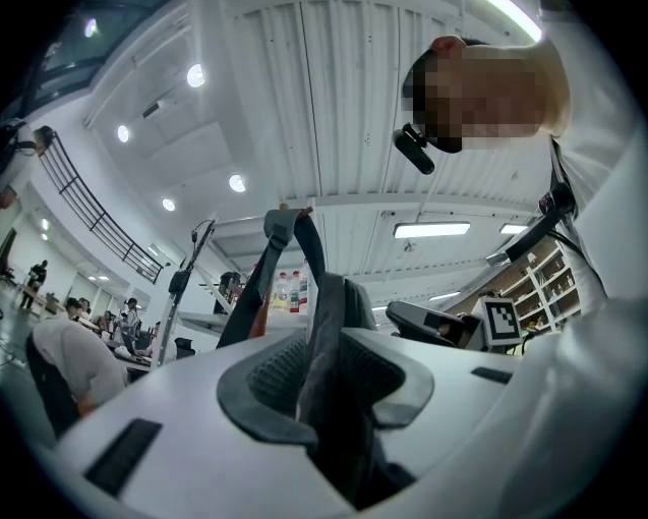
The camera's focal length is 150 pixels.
Out of the point at (x=467, y=253) and the point at (x=223, y=310), which one is the farther away?

The point at (x=467, y=253) is further away.

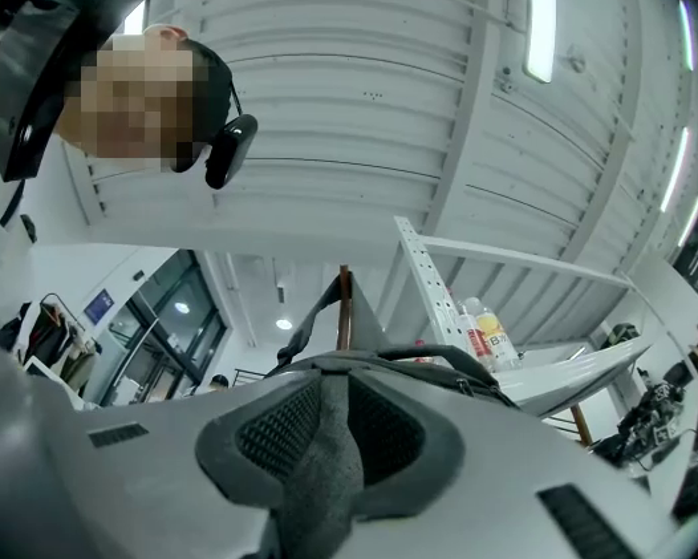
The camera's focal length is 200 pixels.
Out of the point at (x=174, y=372) and the point at (x=421, y=104), which one is the farther away?

The point at (x=174, y=372) is further away.

